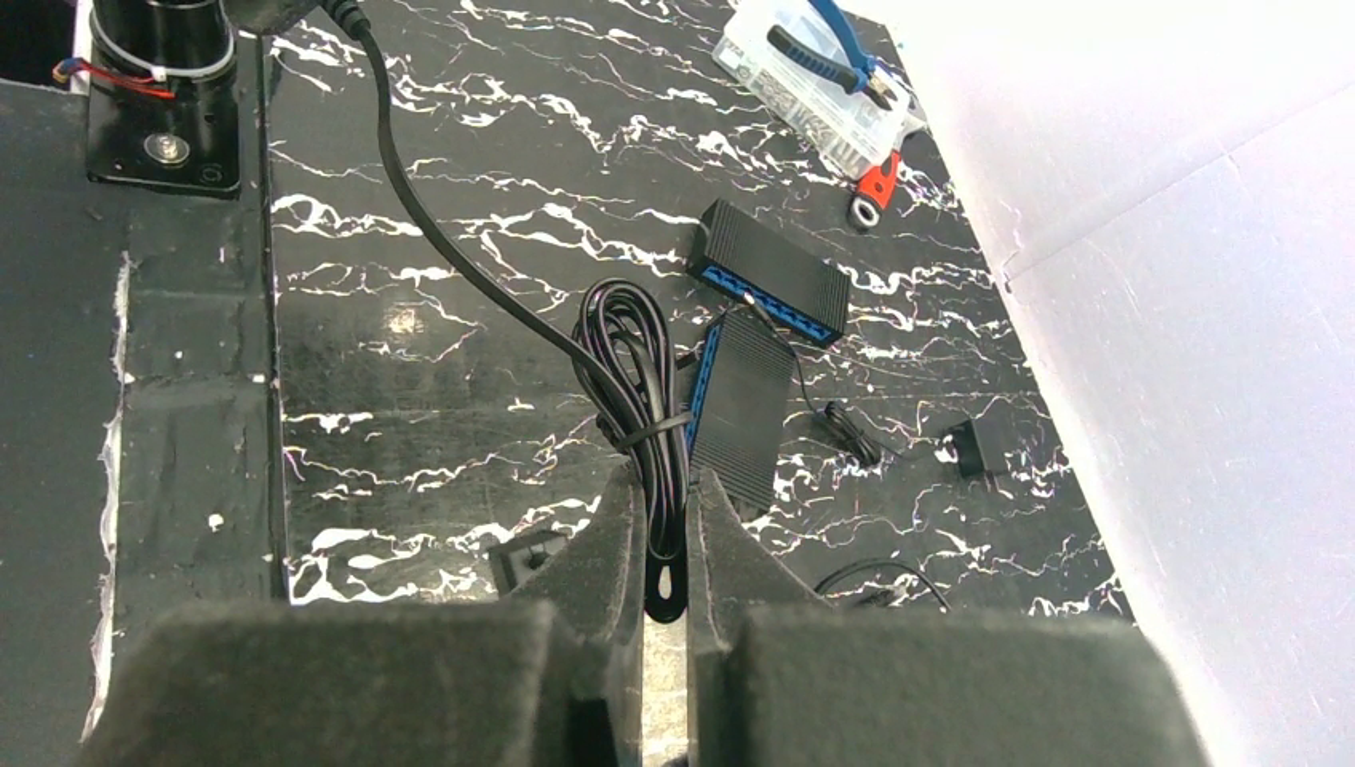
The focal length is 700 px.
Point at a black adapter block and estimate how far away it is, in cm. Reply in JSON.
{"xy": [745, 259], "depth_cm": 55.0}
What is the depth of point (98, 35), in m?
0.372
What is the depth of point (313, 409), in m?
0.374
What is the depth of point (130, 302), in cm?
35.2
